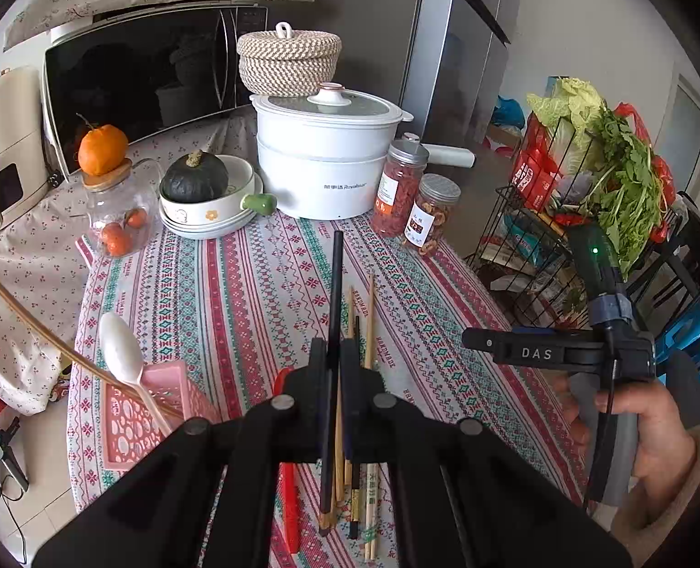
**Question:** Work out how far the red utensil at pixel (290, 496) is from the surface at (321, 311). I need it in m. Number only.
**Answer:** 0.209

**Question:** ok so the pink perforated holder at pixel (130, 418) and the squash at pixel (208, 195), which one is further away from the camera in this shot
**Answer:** squash

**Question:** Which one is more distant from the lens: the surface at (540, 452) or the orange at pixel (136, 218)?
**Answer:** orange at pixel (136, 218)

